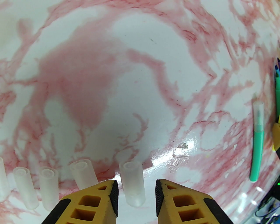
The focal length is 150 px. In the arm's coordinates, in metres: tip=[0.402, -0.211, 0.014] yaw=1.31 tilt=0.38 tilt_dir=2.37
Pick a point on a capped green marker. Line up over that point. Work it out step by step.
Capped green marker: pixel (258, 140)
Spot straight below the gripper: (126, 177)
Gap right in the picture ≈ 0.163 m
Gap up in the picture ≈ 0.007 m
Picture right, in the arm's axes = (cos(yaw), sin(yaw)) = (cos(1.31), sin(1.31)) = (0.258, 0.966)
Picture up, in the arm's axes = (-sin(yaw), cos(yaw)) = (-0.966, 0.258)
Move = gap right × picture right + gap up × picture up = 0.163 × (0.258, 0.966) + 0.007 × (-0.966, 0.258) = (0.035, 0.159) m
New position = tip + move = (0.402, -0.211) + (0.035, 0.159) = (0.437, -0.052) m
Distance to move = √(0.035² + 0.159²) = 0.163 m
Lined up already (within 0.02 m)? 0.163 ≥ 0.02, so no
